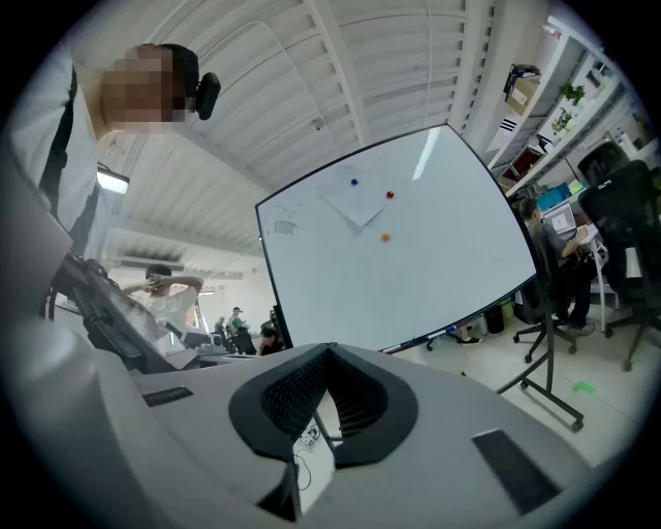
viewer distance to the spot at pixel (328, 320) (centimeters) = 63
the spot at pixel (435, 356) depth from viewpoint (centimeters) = 139
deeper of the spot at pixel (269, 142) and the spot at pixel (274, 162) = spot at pixel (274, 162)
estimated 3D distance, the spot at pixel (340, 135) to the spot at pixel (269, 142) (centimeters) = 90
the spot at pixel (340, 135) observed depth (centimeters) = 168
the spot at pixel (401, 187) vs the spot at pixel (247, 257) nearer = spot at pixel (401, 187)
